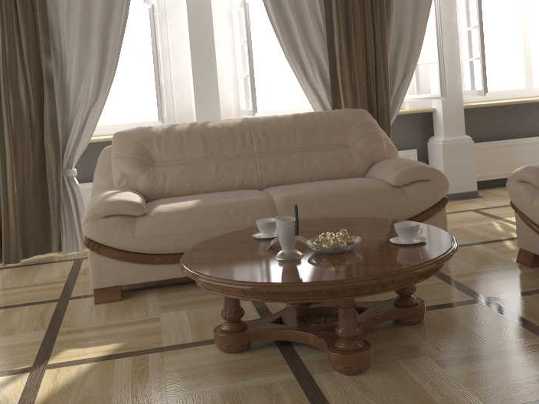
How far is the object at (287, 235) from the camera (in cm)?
272.1
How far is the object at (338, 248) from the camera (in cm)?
277.0
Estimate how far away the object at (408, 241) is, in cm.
280.9
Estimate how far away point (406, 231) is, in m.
2.768
